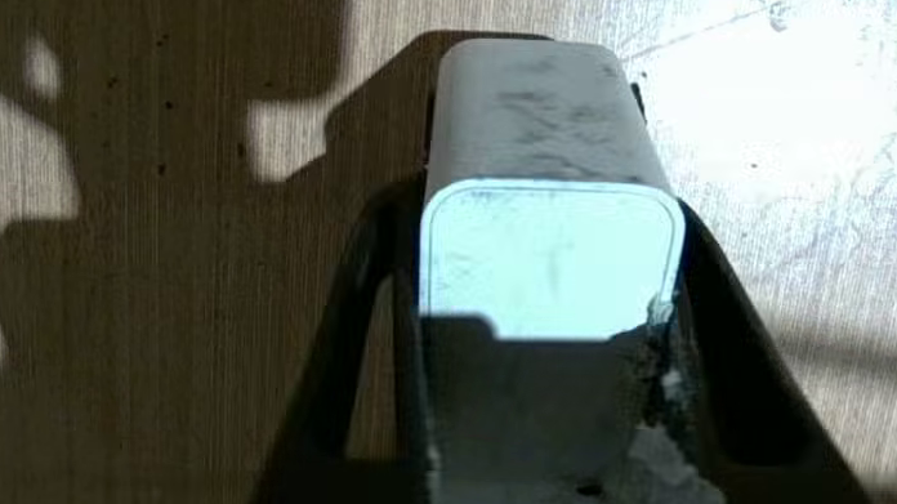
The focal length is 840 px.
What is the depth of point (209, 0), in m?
0.15
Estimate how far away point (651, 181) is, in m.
0.10
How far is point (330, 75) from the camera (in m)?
0.15
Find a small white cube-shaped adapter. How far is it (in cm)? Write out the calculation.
Location: (550, 212)
Edge pixels: (420, 279), (671, 293)
Apparent size = √((671 - 420)² + (293 - 279)²) = 251 px
Physical size ≈ 3.2 cm
Depth = focal length · physical size / apparent size = 840 · 3.2 / 251 = 10.7 cm
